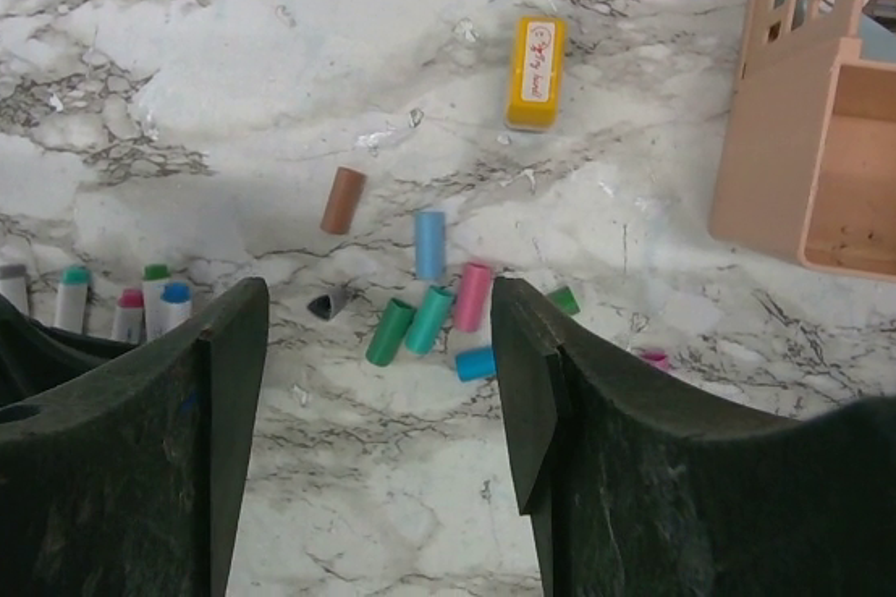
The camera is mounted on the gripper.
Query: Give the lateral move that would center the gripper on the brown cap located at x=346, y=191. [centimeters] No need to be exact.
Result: left 2
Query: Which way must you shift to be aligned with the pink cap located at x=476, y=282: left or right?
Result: right
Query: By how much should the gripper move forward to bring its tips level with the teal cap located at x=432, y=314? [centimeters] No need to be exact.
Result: 7
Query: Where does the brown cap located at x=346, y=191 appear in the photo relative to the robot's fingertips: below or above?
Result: above
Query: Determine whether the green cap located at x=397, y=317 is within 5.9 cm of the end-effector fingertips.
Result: no
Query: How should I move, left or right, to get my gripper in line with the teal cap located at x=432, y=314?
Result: right
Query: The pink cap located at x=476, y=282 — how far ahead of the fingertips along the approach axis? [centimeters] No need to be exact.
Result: 8
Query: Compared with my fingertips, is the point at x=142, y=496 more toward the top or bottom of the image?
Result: bottom
